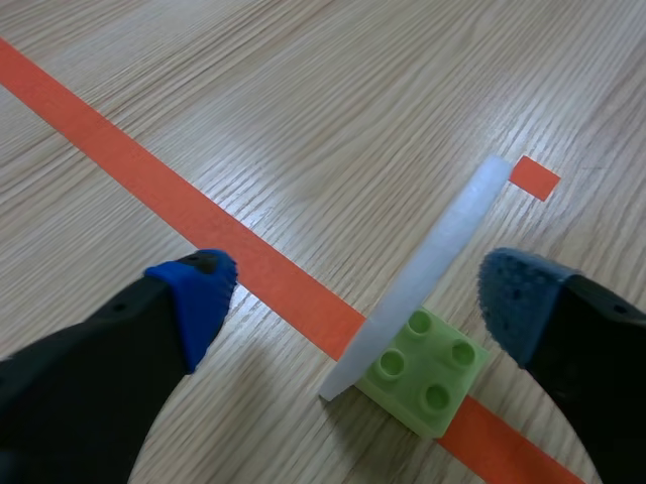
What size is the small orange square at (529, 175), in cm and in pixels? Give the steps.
Real size: about 1.9 cm
Opposite edges: (515, 166), (552, 190)
Apparent size = sqrt((552 - 515)^2 + (190 - 166)^2) = 44 px
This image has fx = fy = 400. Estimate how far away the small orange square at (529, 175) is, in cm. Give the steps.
Depth = focal length * real size / apparent size = 400 * 1.9 / 44 = 17.3 cm
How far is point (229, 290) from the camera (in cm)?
11.8
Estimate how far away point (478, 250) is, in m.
0.162
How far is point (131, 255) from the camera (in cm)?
15.6
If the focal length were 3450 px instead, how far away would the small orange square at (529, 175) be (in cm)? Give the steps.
Depth = focal length * real size / apparent size = 3450 * 1.9 / 44 = 149.0 cm
